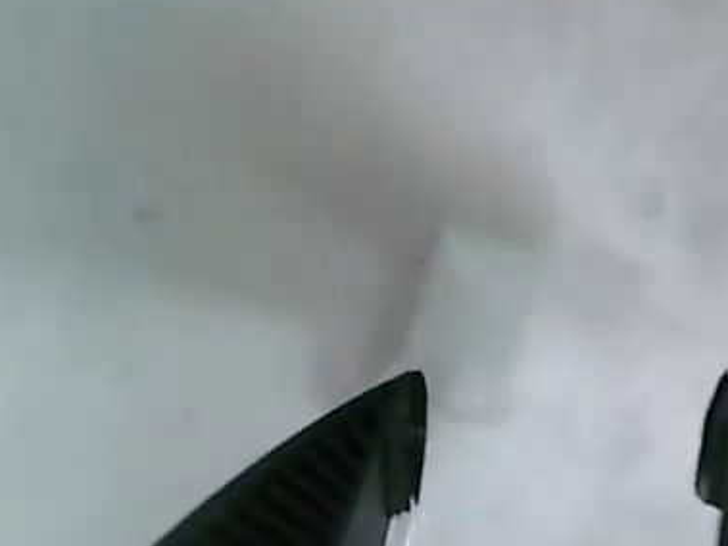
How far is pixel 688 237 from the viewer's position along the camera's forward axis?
0.126 m

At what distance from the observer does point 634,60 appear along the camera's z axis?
117 mm

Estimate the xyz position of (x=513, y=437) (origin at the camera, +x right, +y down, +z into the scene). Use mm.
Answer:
(25, 28, 146)

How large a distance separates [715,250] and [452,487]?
61mm

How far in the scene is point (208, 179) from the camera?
133 millimetres

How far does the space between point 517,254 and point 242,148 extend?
1.73 inches

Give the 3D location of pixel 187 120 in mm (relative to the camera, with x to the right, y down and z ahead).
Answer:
(-25, -22, 130)

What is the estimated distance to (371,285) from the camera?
0.137 meters

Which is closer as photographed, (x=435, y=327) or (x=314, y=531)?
(x=314, y=531)

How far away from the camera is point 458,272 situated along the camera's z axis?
0.441 feet

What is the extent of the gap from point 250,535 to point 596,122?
7.2 centimetres

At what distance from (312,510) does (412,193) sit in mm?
49

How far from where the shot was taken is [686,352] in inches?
5.29

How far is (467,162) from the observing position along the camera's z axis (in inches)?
4.98

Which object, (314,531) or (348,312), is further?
(348,312)

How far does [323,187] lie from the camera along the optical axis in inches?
5.17

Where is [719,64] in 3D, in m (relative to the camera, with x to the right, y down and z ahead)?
(0.049, -0.029, 0.115)

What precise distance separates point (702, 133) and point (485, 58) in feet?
0.108

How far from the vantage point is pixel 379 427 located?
0.120 metres
